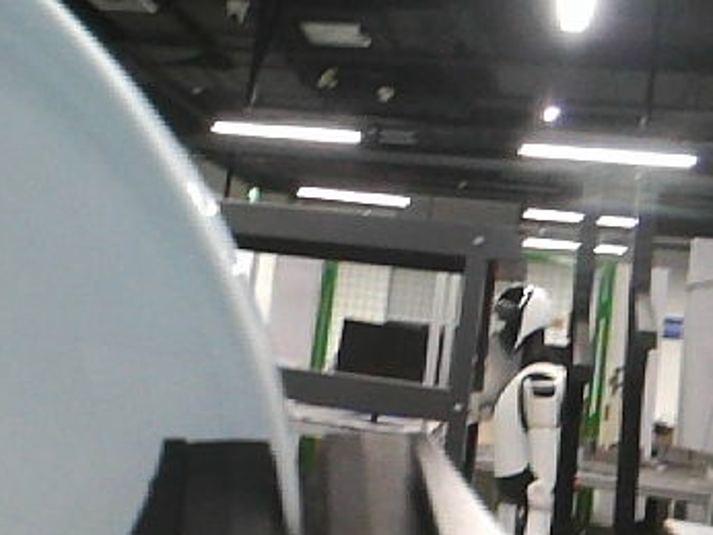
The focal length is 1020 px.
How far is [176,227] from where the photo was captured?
124mm

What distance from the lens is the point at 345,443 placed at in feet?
0.361

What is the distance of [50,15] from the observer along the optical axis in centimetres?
11.3

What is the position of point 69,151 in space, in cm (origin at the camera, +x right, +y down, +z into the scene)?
(-3.5, -1.4, 12.7)

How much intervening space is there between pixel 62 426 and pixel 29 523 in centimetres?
1.4

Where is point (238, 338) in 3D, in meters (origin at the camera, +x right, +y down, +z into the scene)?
(-0.014, 0.008, 0.120)

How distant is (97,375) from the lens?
0.431 ft

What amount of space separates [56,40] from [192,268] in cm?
3.1

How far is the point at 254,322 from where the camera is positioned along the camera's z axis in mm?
118

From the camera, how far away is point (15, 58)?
127mm

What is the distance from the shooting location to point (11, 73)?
0.128 meters

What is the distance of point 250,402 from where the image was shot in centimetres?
11.9

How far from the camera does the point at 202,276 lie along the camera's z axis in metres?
0.123

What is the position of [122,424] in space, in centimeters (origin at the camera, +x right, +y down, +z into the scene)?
(-2.9, 2.0, 13.1)

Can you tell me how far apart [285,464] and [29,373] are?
4.6cm
